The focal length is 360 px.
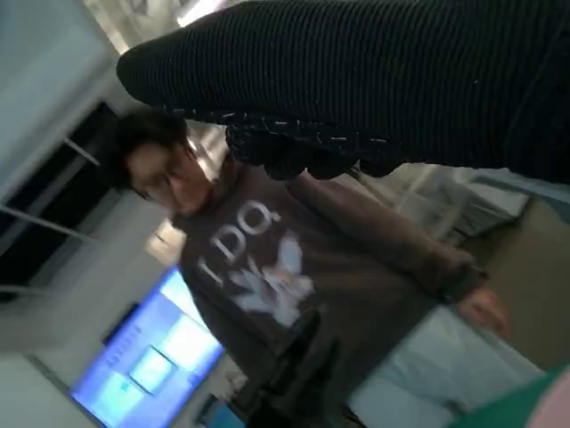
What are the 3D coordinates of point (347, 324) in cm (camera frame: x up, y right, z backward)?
(-19.1, 10.9, -61.4)

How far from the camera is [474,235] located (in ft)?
11.443

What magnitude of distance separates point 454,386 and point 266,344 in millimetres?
332

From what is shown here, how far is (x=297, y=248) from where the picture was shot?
0.644 m

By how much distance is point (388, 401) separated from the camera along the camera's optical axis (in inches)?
24.55

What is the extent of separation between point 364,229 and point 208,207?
29.8 centimetres

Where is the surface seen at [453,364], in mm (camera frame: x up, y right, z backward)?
(-255, 286, -601)

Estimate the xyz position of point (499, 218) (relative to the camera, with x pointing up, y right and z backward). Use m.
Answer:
(-0.052, 1.812, -3.005)

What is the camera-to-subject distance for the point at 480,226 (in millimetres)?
3279

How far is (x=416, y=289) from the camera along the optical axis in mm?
612

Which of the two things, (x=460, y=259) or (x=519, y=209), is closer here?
(x=460, y=259)

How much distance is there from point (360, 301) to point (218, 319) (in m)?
0.287

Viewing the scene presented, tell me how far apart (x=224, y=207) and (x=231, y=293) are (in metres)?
0.164

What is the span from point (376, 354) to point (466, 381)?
0.512ft

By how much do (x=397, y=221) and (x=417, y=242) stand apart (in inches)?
1.92

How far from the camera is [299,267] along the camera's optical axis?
2.091 ft

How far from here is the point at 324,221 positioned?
658mm

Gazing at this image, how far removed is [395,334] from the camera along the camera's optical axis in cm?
60.4

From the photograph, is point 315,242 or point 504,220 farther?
point 504,220

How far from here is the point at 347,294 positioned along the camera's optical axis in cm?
61.9
